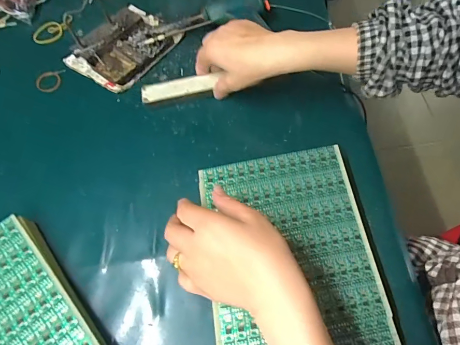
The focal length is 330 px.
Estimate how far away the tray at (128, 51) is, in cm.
50.5
